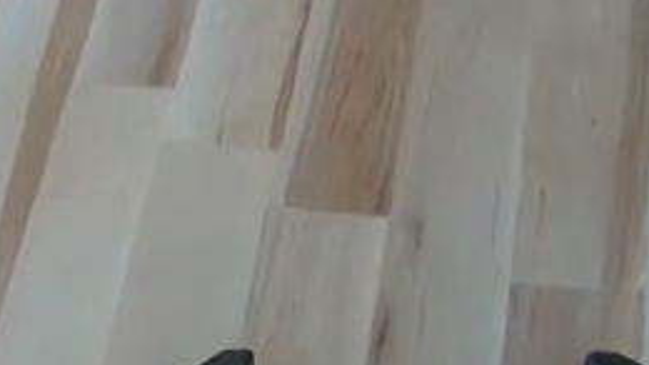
Q: Less than 0.64 m from the camera: is that where the point at (400,76) is? Format: JSON
A: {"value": true}
Q: How far would I have to move to get from the point at (248,218) to the point at (293,98) in a straight line, in m? Format: JSON
A: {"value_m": 0.051}
Q: How far off is the point at (248,218) from whoever took this picture, in m? Format: JSON
A: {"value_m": 0.294}
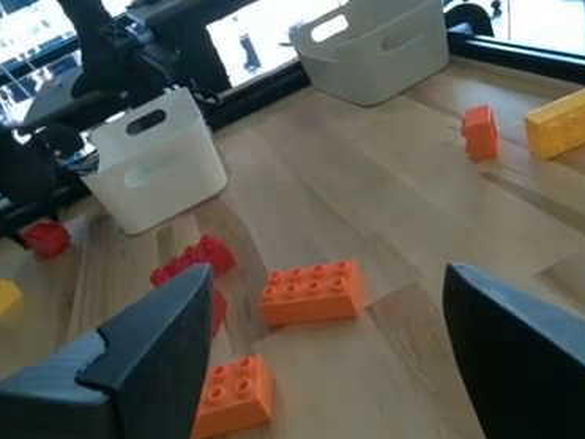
Q: Less than 0.05 m from the camera: is that where the point at (551,337) is? Format: JSON
A: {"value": false}
Q: How far would I have to move to get from the point at (19,258) to the point at (551,337) in a straight line, in m? Format: JSON
A: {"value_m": 0.657}
Q: How far off is the point at (424,76) from whoever took this picture, in m? Format: JSON
A: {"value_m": 0.590}
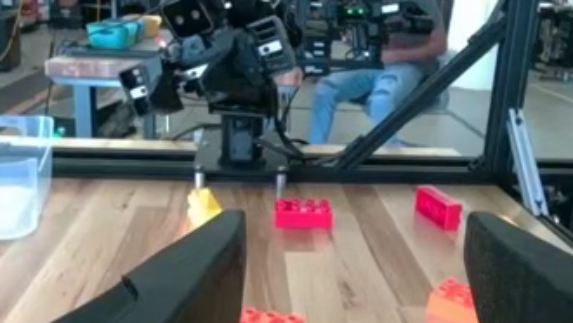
Q: Less than 0.1 m from the camera: is that where the point at (153,320) is? Format: JSON
A: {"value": true}
Q: How far would I have to move to get from the point at (82,145) to the point at (28,143) in a straight line, in m? Format: JSON
A: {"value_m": 0.111}
Q: How far off is the point at (184,296) from whoever took this picture, in m? Format: JSON
A: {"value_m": 0.071}
